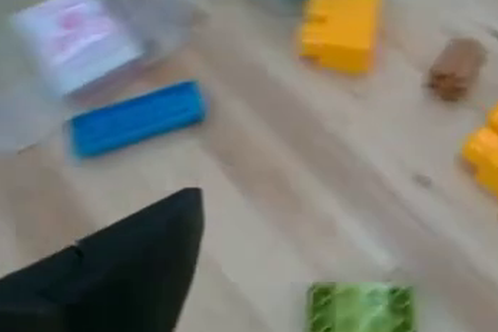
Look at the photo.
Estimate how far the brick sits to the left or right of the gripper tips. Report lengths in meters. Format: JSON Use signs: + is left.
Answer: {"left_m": -0.017}
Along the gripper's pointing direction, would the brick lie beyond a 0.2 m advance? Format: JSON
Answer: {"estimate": false}
